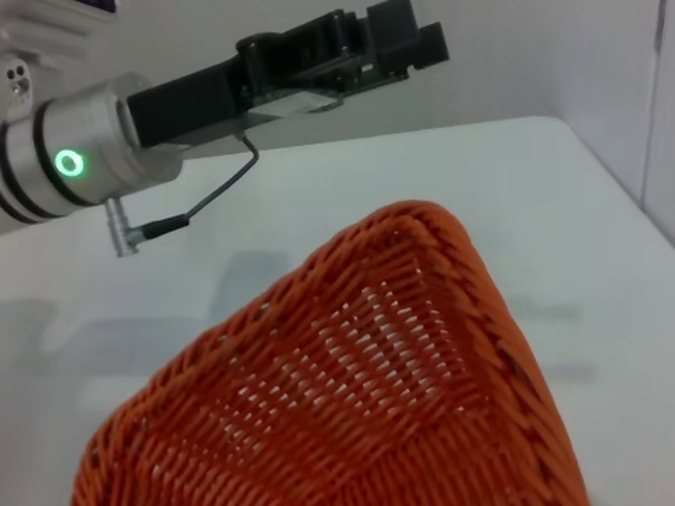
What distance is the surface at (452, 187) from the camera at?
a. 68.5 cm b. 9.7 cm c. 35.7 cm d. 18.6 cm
a.

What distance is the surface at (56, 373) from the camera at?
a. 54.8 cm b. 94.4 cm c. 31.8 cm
a.

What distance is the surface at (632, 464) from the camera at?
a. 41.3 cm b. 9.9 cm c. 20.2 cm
a.

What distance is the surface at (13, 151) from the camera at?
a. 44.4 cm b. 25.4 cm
a.

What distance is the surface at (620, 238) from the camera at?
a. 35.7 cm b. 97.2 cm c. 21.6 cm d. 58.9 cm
d.

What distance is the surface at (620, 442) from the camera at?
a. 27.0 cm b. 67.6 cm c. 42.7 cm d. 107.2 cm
c.

